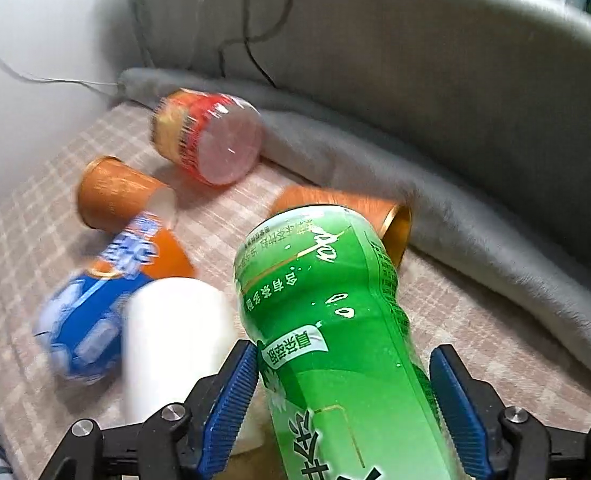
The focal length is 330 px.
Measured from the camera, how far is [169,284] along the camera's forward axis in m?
0.171

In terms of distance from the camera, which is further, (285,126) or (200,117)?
(285,126)

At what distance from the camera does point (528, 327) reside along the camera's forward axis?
190 mm

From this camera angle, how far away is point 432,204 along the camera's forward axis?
0.720 ft

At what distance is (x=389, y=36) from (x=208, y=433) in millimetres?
253

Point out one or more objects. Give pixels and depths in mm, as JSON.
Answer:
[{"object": "checked tablecloth", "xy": [500, 333], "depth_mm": 192}, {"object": "green cup", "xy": [339, 349], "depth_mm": 90}]

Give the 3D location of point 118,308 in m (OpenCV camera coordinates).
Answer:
(-0.114, 0.041, 0.186)

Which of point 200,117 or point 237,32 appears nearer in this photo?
point 200,117

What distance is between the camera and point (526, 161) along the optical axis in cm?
18.4

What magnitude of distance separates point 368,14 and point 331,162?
127mm

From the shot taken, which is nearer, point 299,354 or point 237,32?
point 299,354

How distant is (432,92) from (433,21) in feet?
0.182

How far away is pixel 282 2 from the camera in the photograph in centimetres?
24.2

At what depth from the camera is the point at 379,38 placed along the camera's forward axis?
209 mm

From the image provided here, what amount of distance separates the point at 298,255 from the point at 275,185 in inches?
8.11

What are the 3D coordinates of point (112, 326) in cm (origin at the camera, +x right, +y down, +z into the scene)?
(-11.9, 5.2, 18.3)

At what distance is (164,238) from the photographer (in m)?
0.204

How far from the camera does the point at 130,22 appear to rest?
454mm
